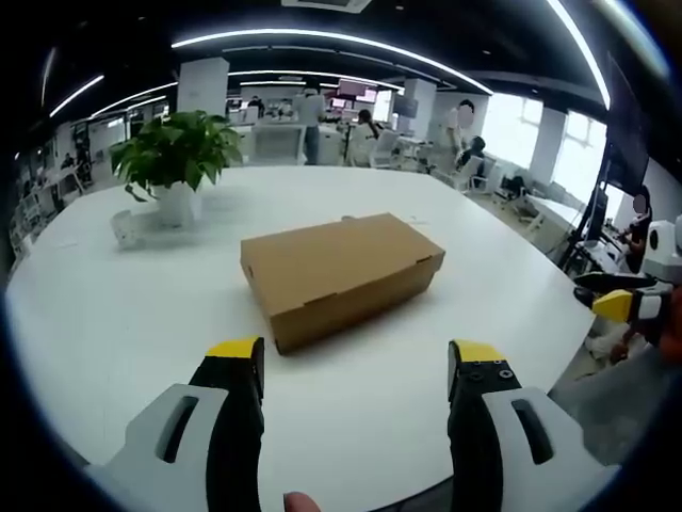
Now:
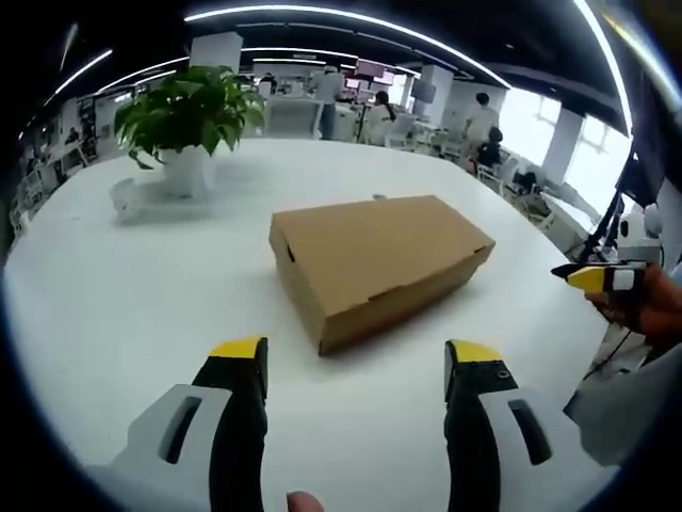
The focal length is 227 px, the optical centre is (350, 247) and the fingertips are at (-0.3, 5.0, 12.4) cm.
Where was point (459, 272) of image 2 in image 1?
[408, 279]
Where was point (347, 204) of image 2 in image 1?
[314, 226]
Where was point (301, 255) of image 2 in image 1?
[258, 272]
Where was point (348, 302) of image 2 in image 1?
[290, 306]
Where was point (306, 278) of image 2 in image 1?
[260, 290]
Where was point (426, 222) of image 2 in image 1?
[378, 238]
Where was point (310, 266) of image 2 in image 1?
[266, 280]
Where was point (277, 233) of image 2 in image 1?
[244, 255]
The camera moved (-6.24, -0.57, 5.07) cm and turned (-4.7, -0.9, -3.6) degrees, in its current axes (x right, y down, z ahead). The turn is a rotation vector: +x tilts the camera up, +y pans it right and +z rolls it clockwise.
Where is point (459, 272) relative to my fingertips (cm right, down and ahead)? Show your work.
Same point in image 1: (408, 279)
Lens distortion: too large to triangulate
Estimated depth ≈ 28.7 cm
Right of the camera ≈ 15.1 cm
Down from the camera ≈ 3.4 cm
From the fingertips = (right, down, depth) - fingertips = (15.1, 3.4, 28.7) - (-0.3, 5.0, 12.4) = (15.4, -1.6, 16.3) cm
Between the fingers? no
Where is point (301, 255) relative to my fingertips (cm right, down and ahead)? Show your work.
Same point in image 1: (258, 272)
Lens distortion: too large to triangulate
Estimated depth ≈ 21.6 cm
Right of the camera ≈ -4.8 cm
Down from the camera ≈ 0.7 cm
From the fingertips = (right, down, depth) - fingertips = (-4.8, 0.7, 21.6) - (-0.3, 5.0, 12.4) = (-4.5, -4.3, 9.2) cm
Between the fingers? no
